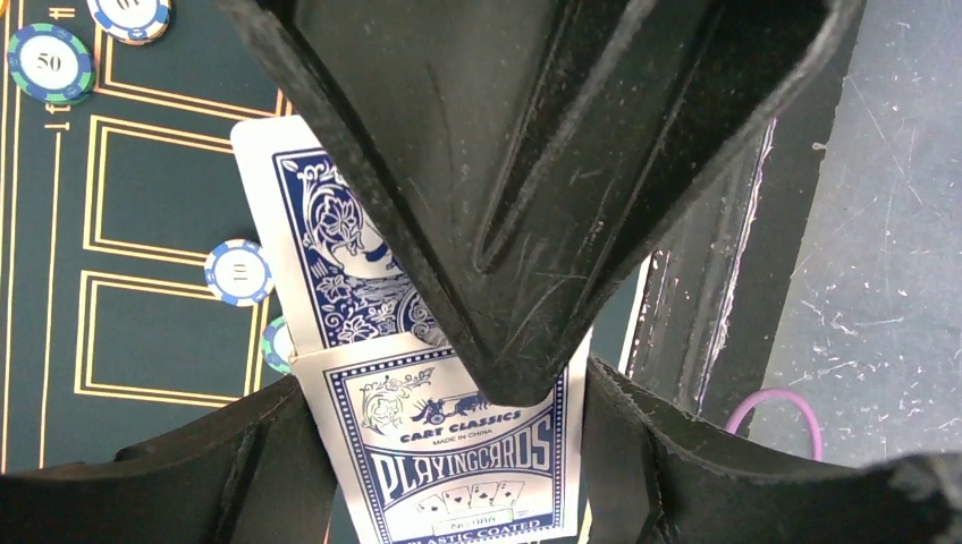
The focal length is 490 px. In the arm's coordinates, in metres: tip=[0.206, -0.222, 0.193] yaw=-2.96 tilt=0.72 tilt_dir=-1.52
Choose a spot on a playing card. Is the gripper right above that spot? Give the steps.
Playing card: at (482, 490)
Spot straight below the gripper: (462, 355)
Gap right in the picture: about 0.003 m
Gap up in the picture: about -0.028 m
Picture right, in the arm's axes = (cos(yaw), sin(yaw)) = (cos(-2.96), sin(-2.96)) = (-0.984, -0.181)
Picture up, in the arm's axes = (-sin(yaw), cos(yaw)) = (0.181, -0.984)
Move = gap right * picture right + gap up * picture up = 0.003 * (-0.984, -0.181) + (-0.028) * (0.181, -0.984) = (-0.008, 0.027) m
Target = tip + move = (0.206, -0.222) + (-0.008, 0.027) = (0.198, -0.195) m
Distance to move = sqrt((-0.008)^2 + 0.027^2) = 0.028 m
Lined up (within 0.02 m)? 0.028 >= 0.02, so no
